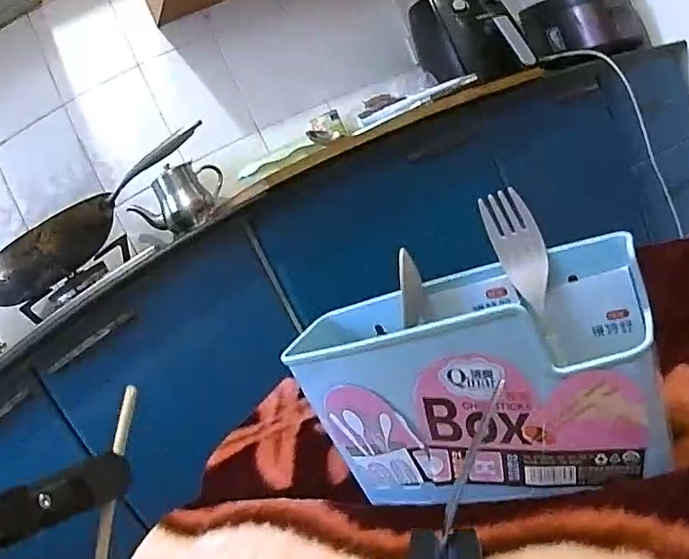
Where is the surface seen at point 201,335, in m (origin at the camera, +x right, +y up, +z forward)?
(-0.214, -0.076, 0.802)

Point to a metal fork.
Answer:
(451, 506)

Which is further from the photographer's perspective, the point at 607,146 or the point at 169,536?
the point at 607,146

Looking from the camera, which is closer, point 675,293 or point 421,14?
point 675,293

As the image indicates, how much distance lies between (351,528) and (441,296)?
14.5 centimetres

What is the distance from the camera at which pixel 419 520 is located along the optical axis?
0.278m

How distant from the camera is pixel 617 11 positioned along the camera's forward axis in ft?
3.954

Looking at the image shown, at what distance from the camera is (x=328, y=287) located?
0.881 metres

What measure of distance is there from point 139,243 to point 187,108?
1.125 feet

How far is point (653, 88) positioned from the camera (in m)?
1.192

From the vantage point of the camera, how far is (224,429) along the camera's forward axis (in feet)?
2.678

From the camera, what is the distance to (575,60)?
1186mm

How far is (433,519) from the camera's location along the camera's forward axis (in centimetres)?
27.5

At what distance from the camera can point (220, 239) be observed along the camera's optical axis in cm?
81.2

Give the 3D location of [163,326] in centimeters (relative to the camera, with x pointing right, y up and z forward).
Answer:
(-26.7, -5.9, 78.0)

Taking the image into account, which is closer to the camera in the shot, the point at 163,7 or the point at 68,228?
the point at 68,228

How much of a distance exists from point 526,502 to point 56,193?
1.235 meters

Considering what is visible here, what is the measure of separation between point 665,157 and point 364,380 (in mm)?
1279
